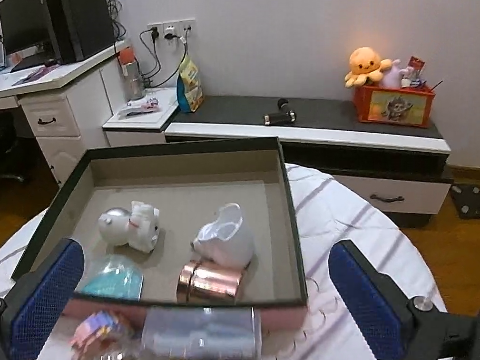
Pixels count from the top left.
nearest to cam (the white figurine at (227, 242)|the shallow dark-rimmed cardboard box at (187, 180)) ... the white figurine
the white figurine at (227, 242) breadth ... 0.054 meters
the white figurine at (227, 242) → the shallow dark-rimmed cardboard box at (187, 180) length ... 0.170 meters
